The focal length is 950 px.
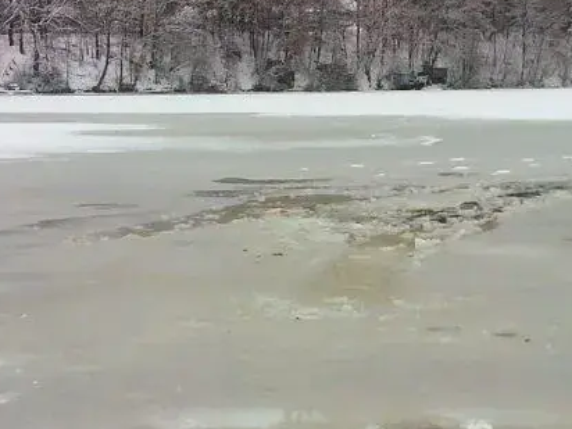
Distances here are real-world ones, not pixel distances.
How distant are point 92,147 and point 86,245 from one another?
27.4ft

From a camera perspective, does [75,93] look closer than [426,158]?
No

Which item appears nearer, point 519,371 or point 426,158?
point 519,371

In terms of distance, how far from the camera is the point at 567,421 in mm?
3394

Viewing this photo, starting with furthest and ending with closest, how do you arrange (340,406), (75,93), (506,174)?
(75,93) > (506,174) > (340,406)

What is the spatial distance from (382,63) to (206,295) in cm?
5120

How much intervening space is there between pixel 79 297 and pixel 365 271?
174 cm

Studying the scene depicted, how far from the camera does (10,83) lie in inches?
1852

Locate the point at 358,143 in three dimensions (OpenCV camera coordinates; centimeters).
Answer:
(121, -115, 1578)

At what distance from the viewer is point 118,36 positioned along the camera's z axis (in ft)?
175

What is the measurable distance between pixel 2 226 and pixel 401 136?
9.98 metres

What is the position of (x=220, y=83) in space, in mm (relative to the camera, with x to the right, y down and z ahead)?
(-3243, -6631, 51099)

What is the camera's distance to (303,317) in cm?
503

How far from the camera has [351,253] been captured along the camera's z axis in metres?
6.69

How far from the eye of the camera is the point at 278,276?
237 inches

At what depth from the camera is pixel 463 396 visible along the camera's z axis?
3.71 meters

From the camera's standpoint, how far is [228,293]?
564cm

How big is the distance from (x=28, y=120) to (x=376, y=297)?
19.6 metres

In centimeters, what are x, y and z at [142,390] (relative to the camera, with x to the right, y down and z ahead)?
(-58, 73, 399)

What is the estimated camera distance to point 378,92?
1755 inches

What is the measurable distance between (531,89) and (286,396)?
1795 inches

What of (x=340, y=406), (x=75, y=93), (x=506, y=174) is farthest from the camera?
(x=75, y=93)
